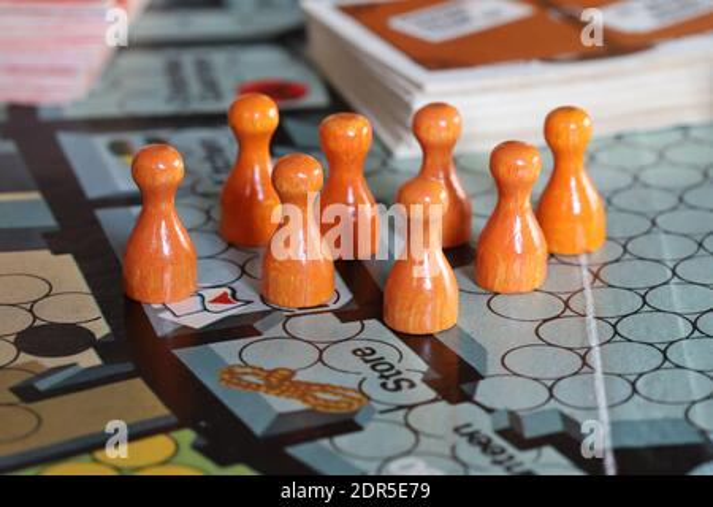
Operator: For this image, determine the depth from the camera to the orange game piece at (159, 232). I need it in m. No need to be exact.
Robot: 0.29 m
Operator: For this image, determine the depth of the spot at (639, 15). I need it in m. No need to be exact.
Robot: 0.39 m
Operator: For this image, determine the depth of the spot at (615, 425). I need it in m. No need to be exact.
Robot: 0.26 m
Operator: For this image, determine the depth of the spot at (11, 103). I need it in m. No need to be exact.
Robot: 0.39 m
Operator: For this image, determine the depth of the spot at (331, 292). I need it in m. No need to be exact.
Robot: 0.30 m
